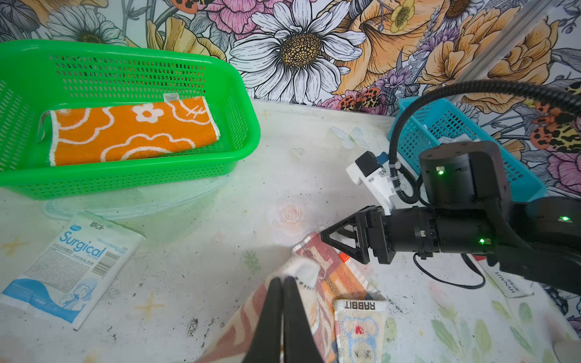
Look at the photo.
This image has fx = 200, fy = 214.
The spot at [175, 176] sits 332 mm from the camera.
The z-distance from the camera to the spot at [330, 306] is 313 mm.
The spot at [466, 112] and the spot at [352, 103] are 381 mm apart.
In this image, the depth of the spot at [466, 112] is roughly 676 mm.
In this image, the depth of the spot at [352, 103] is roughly 674 mm.
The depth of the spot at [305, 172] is 460 mm.
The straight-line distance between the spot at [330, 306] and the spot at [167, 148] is 373 mm.
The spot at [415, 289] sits 375 mm from the camera.
